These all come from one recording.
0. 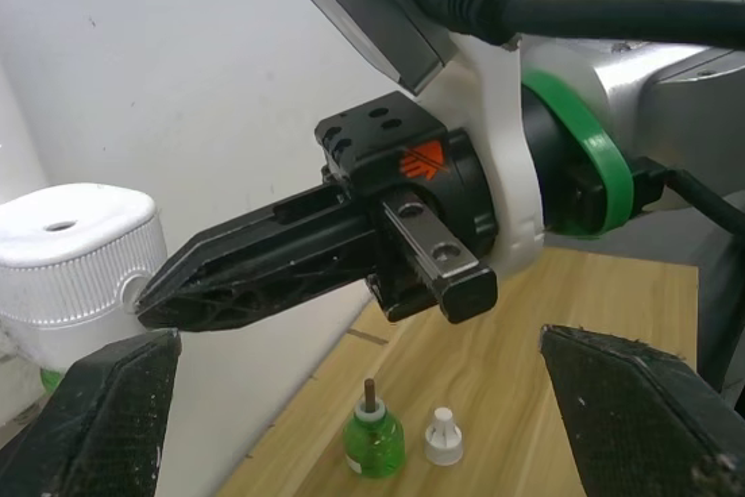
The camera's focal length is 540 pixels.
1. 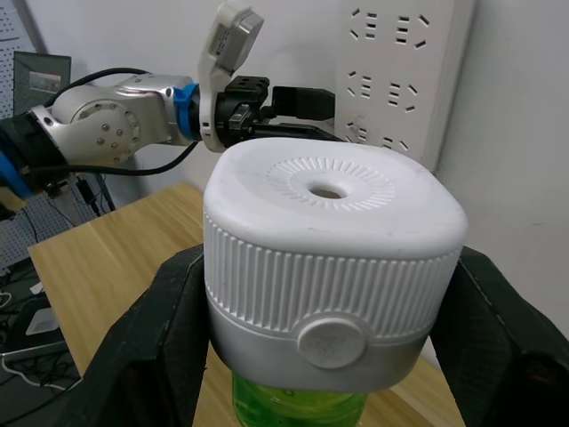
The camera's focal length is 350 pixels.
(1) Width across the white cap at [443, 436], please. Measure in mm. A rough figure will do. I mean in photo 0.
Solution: 27
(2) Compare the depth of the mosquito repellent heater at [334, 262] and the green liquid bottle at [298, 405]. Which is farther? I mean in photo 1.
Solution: green liquid bottle
